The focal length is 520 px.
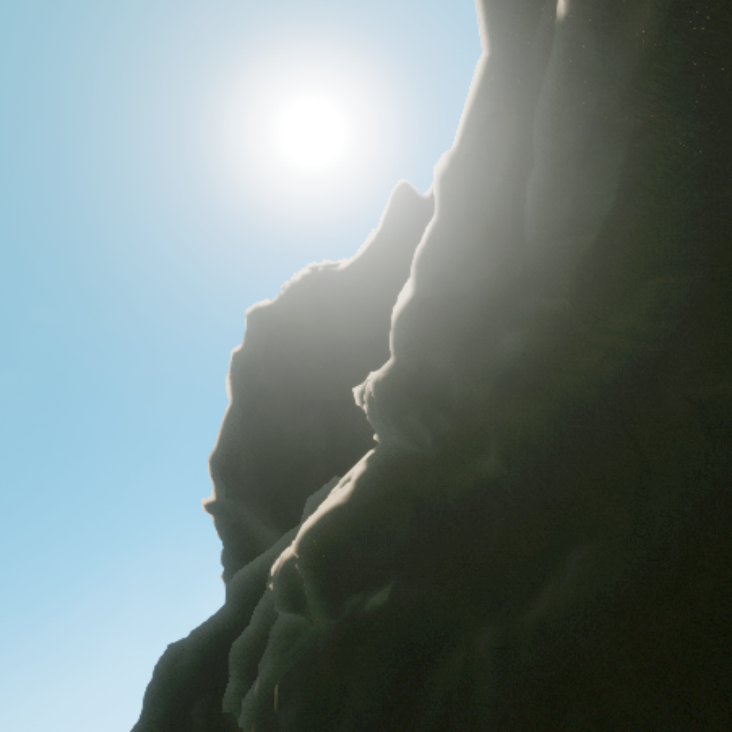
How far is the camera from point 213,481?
156ft

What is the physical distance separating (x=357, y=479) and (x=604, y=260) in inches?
229

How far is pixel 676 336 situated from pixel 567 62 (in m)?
3.82

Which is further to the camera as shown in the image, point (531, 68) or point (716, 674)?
point (531, 68)

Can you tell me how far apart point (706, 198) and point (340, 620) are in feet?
29.6

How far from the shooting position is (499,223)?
8.82 m

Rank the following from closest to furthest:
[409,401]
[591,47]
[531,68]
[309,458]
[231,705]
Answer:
1. [591,47]
2. [531,68]
3. [409,401]
4. [231,705]
5. [309,458]

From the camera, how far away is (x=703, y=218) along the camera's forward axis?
629cm

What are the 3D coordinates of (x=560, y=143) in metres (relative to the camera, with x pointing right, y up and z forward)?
(2.24, 2.60, 6.52)

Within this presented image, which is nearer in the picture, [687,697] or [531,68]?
[687,697]

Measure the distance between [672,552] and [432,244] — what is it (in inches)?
229

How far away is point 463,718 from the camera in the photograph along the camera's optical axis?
25.4 ft

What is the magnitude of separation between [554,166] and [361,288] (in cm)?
3561

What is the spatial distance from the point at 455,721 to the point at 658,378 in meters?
5.86

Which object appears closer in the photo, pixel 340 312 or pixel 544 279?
pixel 544 279

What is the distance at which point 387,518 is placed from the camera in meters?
10.1

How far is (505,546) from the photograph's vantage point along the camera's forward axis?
31.0ft

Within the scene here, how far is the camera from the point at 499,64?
845cm

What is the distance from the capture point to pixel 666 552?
24.4ft

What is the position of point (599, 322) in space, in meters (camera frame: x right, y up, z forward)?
(3.36, 0.62, 8.04)

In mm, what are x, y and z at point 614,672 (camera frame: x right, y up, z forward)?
(3051, -3836, 6674)

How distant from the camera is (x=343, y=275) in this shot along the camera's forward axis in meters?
43.8

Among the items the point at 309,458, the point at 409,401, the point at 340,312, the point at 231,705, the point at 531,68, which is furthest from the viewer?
the point at 340,312
